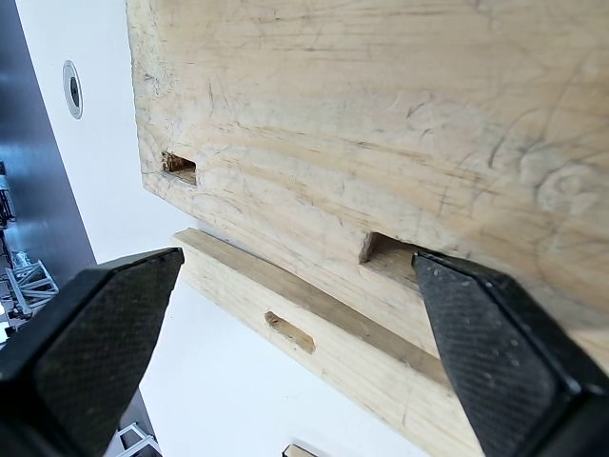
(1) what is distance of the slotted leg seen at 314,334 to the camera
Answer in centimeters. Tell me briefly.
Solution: Along the camera's viewing axis, the slotted leg seen at 314,334 is 11.8 cm out.
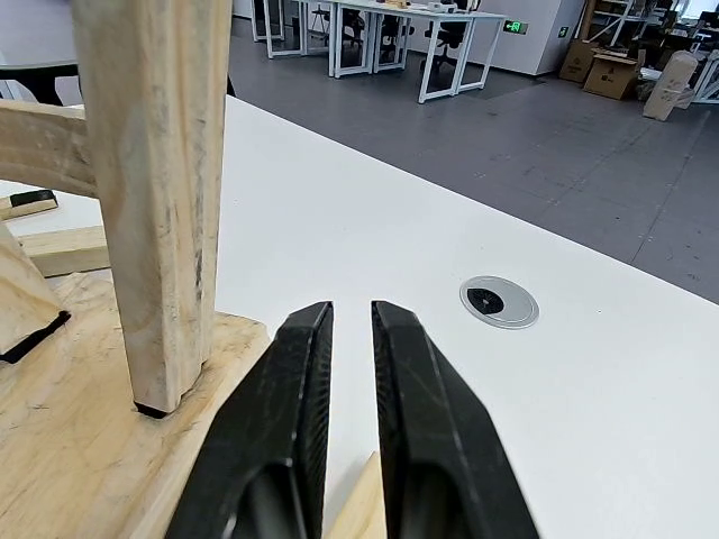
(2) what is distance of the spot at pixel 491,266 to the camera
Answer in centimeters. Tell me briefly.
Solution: Along the camera's viewing axis, the spot at pixel 491,266 is 30.5 cm out.
